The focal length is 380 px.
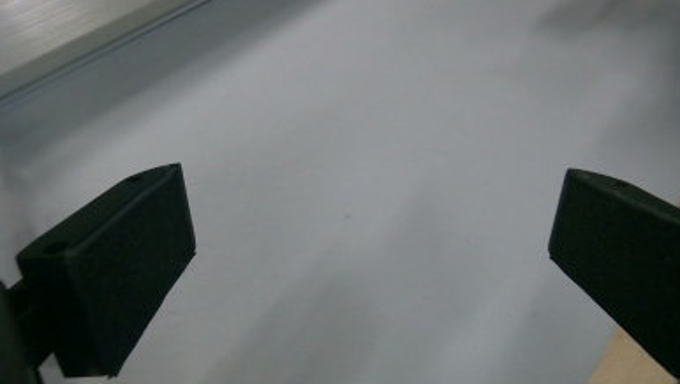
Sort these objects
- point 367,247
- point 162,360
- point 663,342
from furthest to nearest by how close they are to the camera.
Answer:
point 367,247 > point 162,360 > point 663,342

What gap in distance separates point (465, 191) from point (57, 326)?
6.01 inches

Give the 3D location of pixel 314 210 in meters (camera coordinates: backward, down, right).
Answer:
(-0.164, 0.008, -0.011)

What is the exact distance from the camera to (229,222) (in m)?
0.159

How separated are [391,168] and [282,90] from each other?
0.074m

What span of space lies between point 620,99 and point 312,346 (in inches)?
8.33

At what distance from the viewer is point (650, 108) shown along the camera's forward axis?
208 millimetres

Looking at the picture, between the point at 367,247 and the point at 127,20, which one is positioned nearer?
the point at 367,247

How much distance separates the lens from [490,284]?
0.489 feet

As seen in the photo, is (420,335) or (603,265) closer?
(603,265)

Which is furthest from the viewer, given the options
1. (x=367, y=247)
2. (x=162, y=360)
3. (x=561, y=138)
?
(x=561, y=138)

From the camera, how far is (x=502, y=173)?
17.9 centimetres

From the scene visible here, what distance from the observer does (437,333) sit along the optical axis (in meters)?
0.138

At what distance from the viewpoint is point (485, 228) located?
0.533 ft

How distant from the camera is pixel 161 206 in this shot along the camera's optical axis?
0.081 metres

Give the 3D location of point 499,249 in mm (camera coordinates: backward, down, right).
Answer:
(-158, 24, 66)

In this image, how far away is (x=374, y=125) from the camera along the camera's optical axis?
19.2 centimetres

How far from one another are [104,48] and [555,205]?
24.3 centimetres

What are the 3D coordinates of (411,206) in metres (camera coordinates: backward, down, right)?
(-0.167, 0.007, 0.031)

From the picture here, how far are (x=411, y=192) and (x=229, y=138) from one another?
90 mm

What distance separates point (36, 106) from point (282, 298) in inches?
6.30

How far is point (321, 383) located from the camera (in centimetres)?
12.8

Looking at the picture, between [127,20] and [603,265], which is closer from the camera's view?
[603,265]
